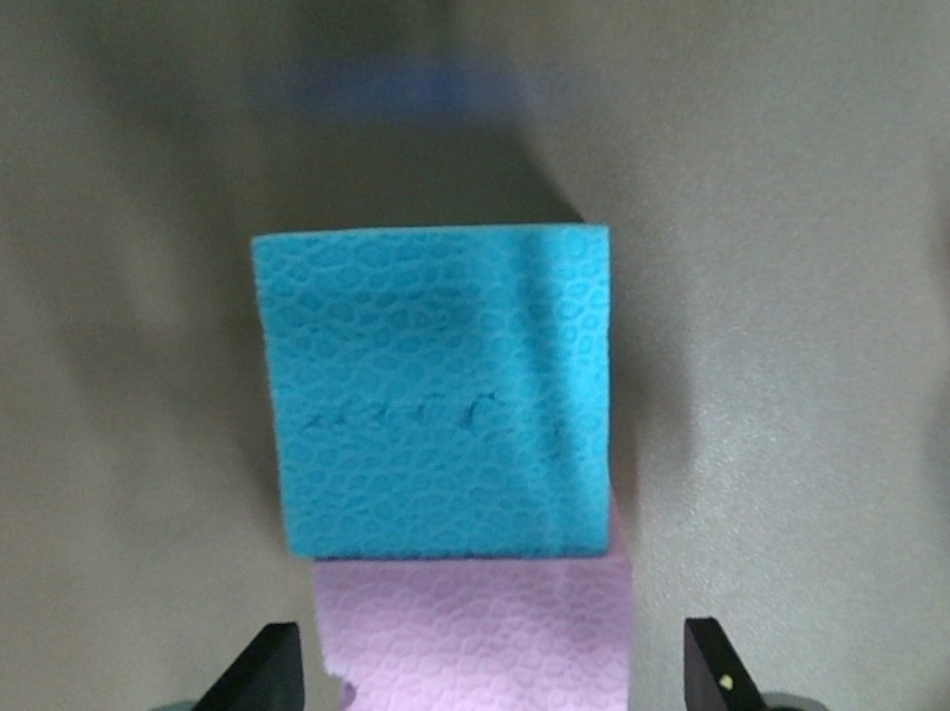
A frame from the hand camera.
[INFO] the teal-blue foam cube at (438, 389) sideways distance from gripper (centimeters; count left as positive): 0.8
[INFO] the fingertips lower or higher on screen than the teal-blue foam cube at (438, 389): lower
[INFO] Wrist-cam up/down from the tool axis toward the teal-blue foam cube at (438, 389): up
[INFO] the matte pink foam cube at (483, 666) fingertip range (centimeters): 3.6
